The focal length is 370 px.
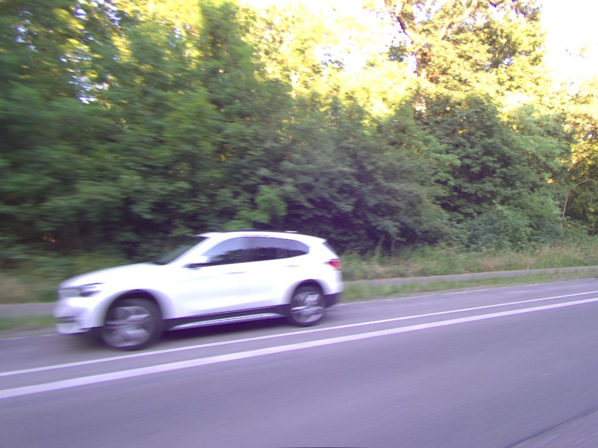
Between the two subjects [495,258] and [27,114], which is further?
[495,258]

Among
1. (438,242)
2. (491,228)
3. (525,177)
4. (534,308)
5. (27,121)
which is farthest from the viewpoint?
(525,177)

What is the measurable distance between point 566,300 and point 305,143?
10223 millimetres

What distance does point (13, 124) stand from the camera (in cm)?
1128

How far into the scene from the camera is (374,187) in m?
15.3

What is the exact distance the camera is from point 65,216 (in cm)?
1081

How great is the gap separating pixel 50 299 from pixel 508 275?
48.6 feet

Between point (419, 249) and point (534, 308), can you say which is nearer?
point (534, 308)

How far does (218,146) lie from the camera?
51.0ft

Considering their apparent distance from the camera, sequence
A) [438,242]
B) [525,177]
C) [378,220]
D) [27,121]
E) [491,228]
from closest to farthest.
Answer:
1. [27,121]
2. [378,220]
3. [438,242]
4. [491,228]
5. [525,177]

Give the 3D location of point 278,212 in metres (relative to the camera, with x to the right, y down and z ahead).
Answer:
(-0.74, -0.41, 13.88)

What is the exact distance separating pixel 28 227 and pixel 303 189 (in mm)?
8531

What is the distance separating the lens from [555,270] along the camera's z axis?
15.9m

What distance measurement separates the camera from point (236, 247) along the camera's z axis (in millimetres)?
5928

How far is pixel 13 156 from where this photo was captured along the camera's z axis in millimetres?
10410

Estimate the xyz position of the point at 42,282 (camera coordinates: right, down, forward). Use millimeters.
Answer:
(-6324, 1404, 9575)

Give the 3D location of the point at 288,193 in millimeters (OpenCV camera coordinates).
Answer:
(-331, -955, 12164)

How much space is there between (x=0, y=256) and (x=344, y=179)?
10392mm

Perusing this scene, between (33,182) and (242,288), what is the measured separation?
7.87 meters

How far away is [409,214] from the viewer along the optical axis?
1766 centimetres

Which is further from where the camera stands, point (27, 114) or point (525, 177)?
point (525, 177)

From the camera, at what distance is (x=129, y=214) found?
11.2 m

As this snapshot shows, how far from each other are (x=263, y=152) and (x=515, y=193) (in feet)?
52.7
